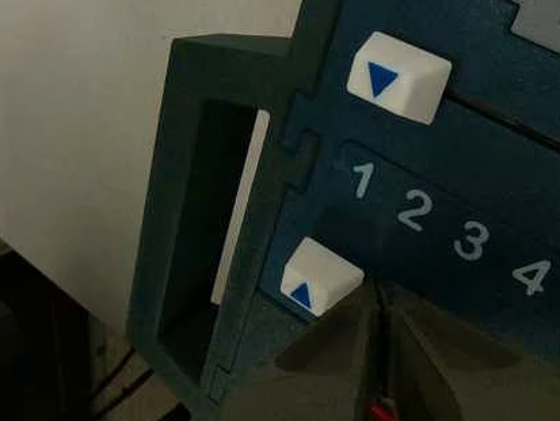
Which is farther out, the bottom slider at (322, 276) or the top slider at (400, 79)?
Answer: bottom slider
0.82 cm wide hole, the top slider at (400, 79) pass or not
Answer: no
